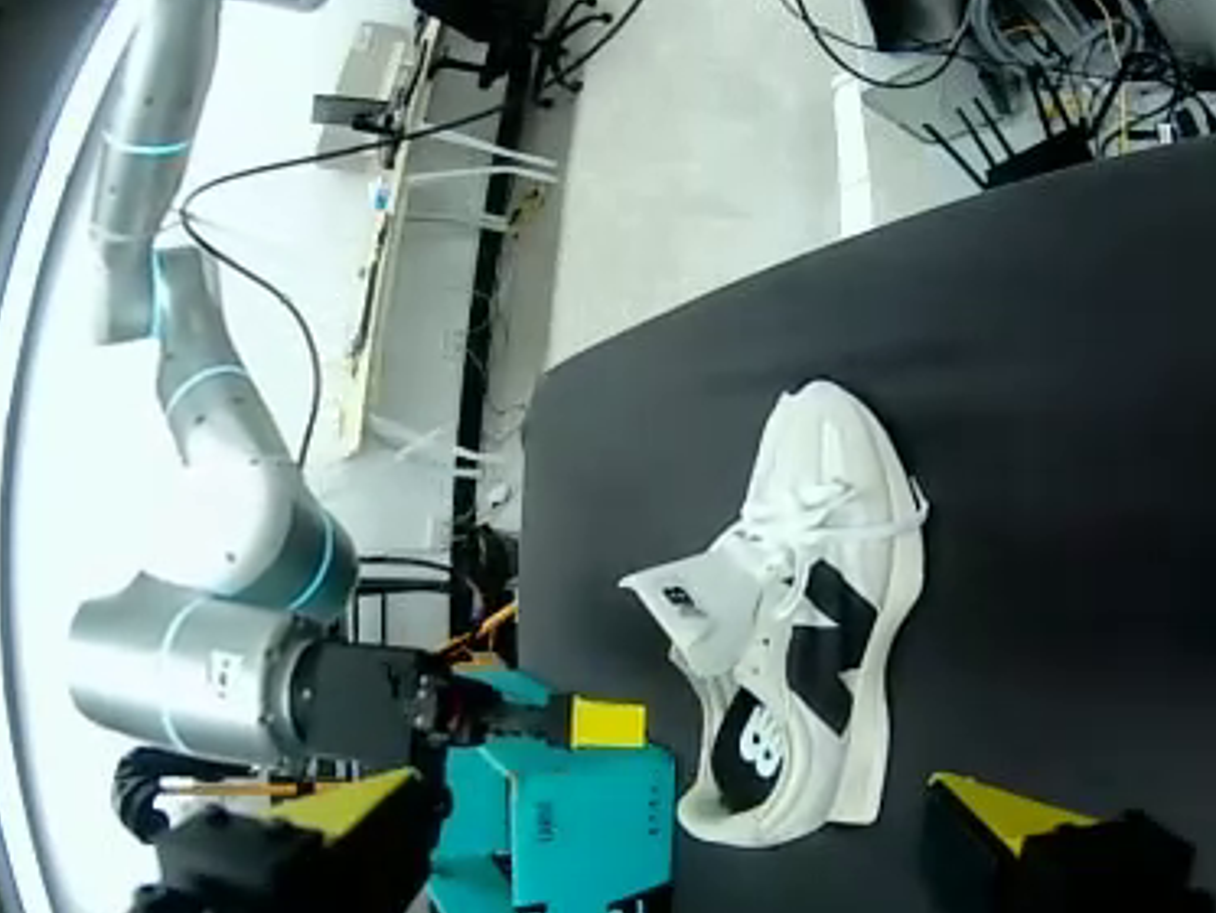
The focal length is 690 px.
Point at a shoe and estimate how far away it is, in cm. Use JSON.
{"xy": [784, 617], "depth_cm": 36.8}
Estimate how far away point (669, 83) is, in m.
2.084
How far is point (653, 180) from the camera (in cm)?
215.2
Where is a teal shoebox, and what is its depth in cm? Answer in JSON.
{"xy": [552, 862], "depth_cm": 52.3}
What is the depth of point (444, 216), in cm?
326.4
